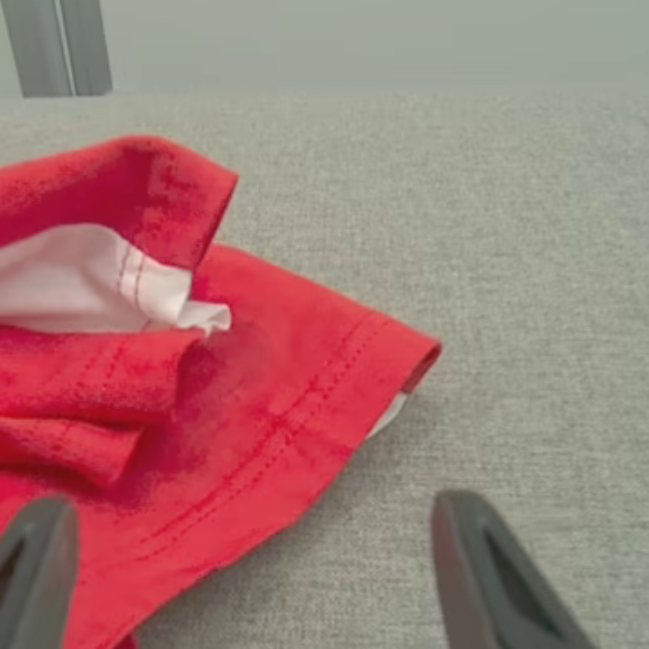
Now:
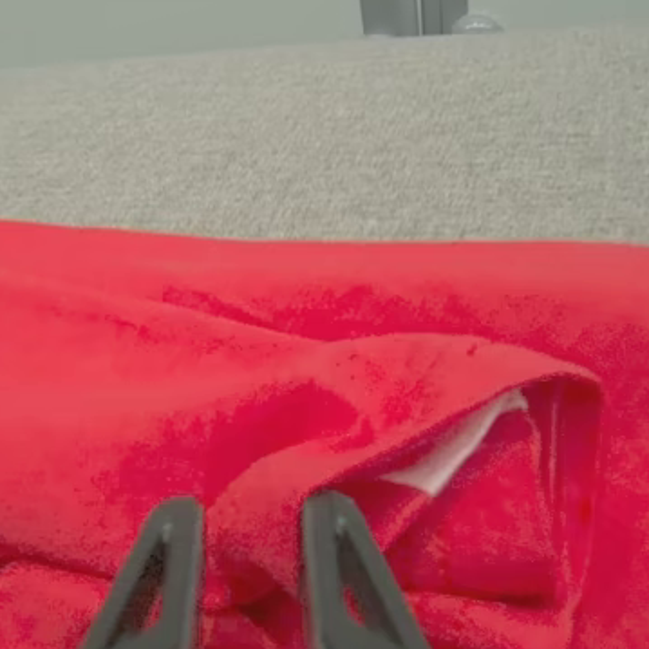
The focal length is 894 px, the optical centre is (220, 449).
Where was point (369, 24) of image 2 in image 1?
[26, 93]
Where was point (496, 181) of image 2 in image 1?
hidden
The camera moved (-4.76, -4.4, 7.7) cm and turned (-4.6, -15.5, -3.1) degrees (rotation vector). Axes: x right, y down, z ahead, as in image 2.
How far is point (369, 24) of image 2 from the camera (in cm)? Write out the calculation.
Same point in image 1: (26, 93)
Lens distortion: small
With the camera's turn undone = (26, 93) rotated by (4.6, 15.5, 3.1) degrees = (290, 11)
Parallax in x = 290 - 369 = -79 px
Pixels from centre = 290 - 220 = 70 px
Depth = (focal length · move right - pixels from centre · move ahead) / parallax = (894 · (-4.76) - 70 · 7.7) / (-79) = (-4255.44 - 539) / (-79) = -4794.44 / (-79) = 60.7 cm
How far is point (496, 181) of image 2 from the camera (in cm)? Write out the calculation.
Same point in image 1: hidden, so can't triangulate
Depth by eye ≈ 22.1 cm
